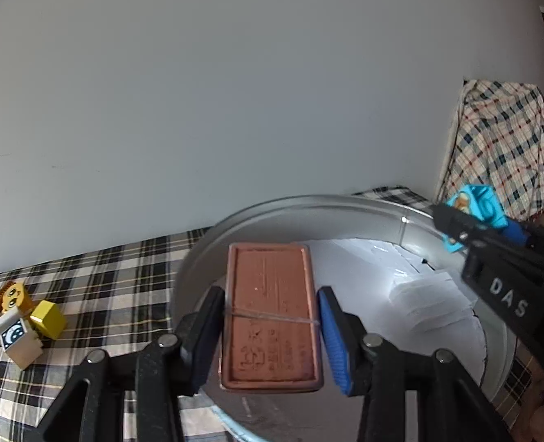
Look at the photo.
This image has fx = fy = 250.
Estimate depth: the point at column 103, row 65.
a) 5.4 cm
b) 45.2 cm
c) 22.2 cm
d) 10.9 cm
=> c)
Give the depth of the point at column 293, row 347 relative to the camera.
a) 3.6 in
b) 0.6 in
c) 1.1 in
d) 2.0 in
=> a)
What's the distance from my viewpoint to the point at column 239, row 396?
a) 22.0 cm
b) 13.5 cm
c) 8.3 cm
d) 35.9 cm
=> b)
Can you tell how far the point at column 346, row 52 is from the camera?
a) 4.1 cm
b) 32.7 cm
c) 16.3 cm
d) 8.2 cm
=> b)
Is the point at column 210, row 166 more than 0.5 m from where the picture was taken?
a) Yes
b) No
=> b)
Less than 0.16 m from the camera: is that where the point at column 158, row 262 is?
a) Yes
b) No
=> b)
